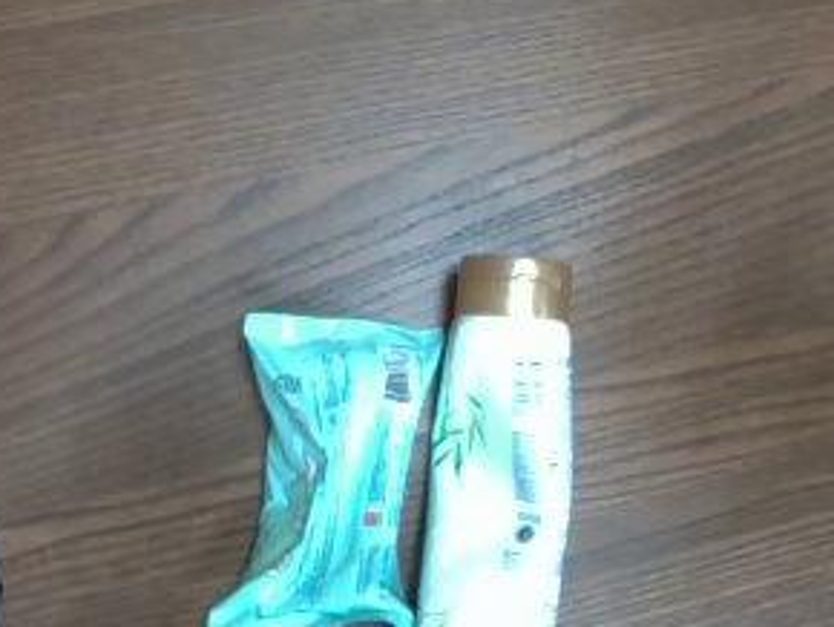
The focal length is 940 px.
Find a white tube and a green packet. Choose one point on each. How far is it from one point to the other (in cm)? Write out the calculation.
White tube: at (501, 415), depth ≈ 36.9 cm
Green packet: at (340, 369), depth ≈ 38.1 cm
Difference in the image plane ≈ 6.7 cm
Depth difference = 38.1 - 36.9 = 1.2 cm
Straight-line distance = √(difference in the image plane² + depth difference²) = √(6.7² + 1.2²) = 6.8 cm
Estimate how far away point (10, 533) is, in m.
0.38
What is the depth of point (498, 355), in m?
0.37
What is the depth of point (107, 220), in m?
0.41
